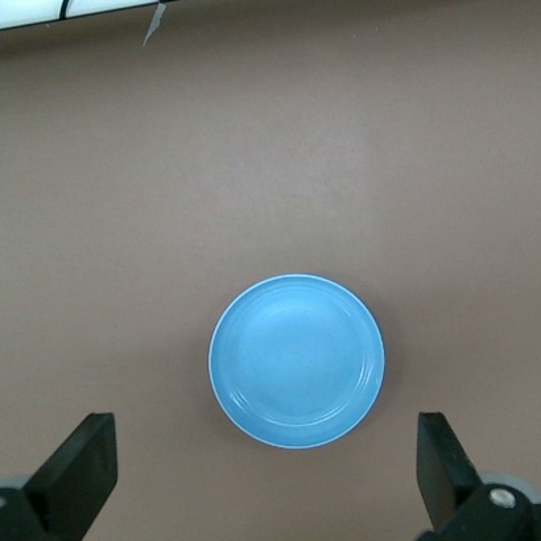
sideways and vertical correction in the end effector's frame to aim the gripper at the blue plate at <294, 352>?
It's 0.3 centimetres to the right and 11.8 centimetres down.
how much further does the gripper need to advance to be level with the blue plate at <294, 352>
Still 42.3 centimetres.
